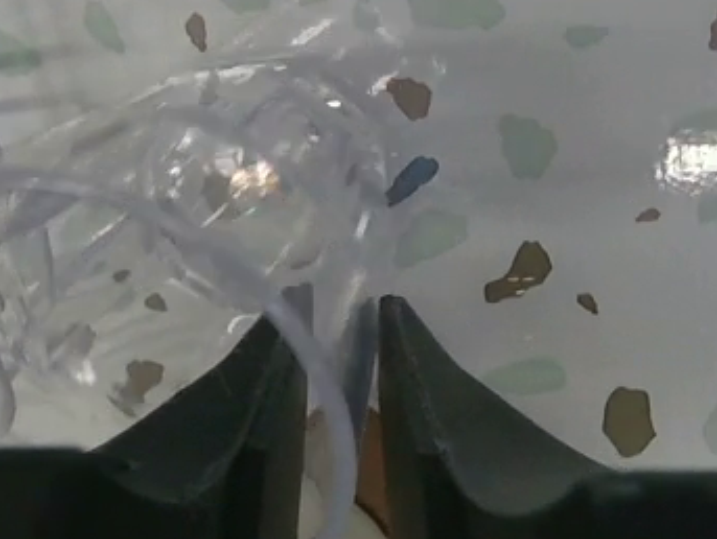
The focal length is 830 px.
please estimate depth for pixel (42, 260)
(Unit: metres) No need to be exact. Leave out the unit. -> 0.22
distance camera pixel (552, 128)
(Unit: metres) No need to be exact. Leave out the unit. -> 0.18
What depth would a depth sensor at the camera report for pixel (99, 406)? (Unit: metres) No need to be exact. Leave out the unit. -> 0.24
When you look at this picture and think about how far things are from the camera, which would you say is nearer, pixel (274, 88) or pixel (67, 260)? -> pixel (274, 88)
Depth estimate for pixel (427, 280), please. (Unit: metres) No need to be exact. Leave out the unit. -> 0.20
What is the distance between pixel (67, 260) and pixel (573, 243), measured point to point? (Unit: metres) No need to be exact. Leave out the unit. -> 0.13
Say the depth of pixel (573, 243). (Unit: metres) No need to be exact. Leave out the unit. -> 0.19
